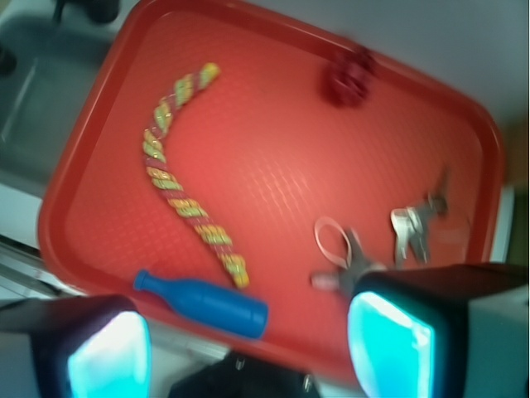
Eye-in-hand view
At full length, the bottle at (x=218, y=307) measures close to 10.9 centimetres.
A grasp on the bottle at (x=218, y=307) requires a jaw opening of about 3.0 centimetres.
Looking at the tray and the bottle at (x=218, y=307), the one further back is the tray.
